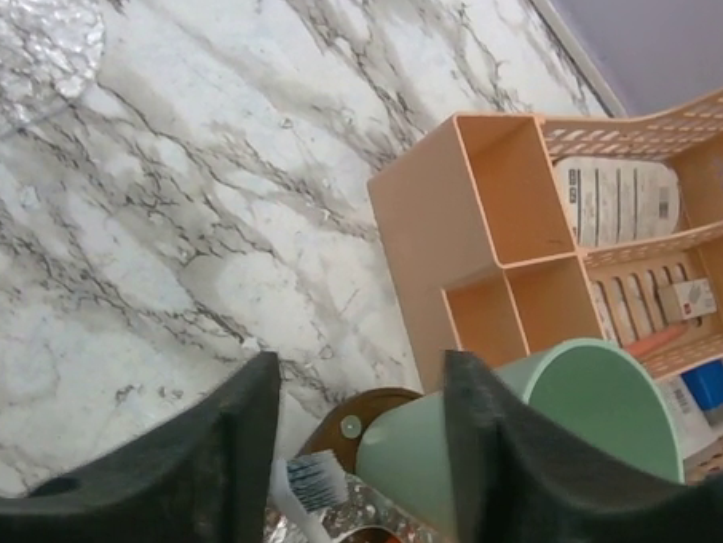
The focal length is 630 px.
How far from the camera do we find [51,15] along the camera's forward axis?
31.8 centimetres

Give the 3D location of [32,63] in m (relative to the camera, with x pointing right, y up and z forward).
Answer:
(-0.156, 0.099, 0.306)

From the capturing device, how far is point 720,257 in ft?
1.70

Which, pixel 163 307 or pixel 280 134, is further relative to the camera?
pixel 280 134

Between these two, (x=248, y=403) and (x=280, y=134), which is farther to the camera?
(x=280, y=134)

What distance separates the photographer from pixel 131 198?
1.027 ft

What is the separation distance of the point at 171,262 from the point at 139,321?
3.4 cm

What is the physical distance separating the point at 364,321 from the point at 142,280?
12.3 cm

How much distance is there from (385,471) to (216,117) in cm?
20.9

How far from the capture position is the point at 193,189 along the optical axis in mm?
331

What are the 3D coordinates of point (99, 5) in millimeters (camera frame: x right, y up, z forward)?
(-135, 138, 332)

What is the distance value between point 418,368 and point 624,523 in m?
0.33

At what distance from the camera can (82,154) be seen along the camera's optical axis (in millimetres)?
307

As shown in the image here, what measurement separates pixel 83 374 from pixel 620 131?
357mm

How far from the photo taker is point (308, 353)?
0.34 metres

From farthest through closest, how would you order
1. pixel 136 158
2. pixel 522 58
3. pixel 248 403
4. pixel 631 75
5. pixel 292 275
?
pixel 631 75 → pixel 522 58 → pixel 292 275 → pixel 136 158 → pixel 248 403

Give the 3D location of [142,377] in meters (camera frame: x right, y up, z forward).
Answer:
(-0.100, -0.049, 0.292)

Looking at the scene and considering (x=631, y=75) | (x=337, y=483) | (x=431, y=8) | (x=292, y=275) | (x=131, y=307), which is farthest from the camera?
(x=631, y=75)

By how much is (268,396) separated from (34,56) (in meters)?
0.26

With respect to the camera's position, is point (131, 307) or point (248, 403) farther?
point (131, 307)

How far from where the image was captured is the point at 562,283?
0.34m

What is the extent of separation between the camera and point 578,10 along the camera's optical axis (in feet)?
1.82

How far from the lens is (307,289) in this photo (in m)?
0.35
